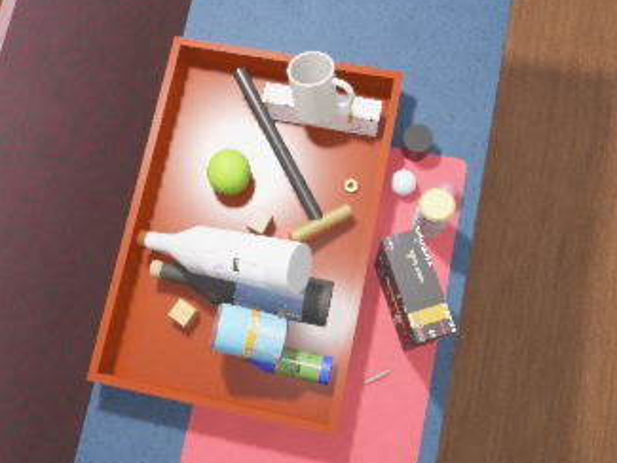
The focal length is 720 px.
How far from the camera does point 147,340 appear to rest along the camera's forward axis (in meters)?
1.213

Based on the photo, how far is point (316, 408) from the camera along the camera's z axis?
3.864 ft

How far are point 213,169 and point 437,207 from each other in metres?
0.370

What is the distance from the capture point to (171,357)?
1.205 m

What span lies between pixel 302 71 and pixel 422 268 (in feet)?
1.331

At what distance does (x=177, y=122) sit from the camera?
4.244 ft

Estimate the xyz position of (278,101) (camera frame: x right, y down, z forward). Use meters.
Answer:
(-0.052, -0.222, 1.235)

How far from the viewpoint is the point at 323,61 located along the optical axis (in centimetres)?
117.2

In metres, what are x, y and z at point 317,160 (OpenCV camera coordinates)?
(0.016, -0.125, 1.267)

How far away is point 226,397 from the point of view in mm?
1187

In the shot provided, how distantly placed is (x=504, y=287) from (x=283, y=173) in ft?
3.520

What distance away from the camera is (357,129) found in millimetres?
1253

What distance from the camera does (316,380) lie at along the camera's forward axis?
115.2cm

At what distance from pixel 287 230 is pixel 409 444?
398 millimetres

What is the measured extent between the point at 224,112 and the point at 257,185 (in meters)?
0.148

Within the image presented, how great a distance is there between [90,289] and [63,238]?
223mm

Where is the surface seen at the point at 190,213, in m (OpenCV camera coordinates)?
(-0.206, -0.032, 1.256)

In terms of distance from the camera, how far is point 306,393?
118.4 centimetres
